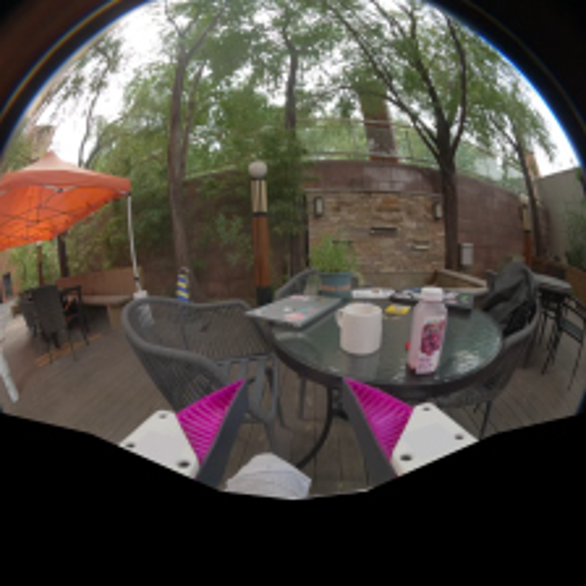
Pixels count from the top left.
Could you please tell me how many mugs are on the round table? There is one mug on the round table.
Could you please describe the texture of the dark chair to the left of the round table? An open, woven mesh texture.
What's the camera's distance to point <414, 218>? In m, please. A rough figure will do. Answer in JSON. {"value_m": 3.2}
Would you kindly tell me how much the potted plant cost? Sorry, I can't tell from the photo.
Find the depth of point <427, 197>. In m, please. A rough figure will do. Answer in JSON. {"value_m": 3.1}
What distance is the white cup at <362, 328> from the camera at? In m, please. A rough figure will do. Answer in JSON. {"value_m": 0.5}
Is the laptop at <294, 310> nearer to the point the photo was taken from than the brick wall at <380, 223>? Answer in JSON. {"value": true}
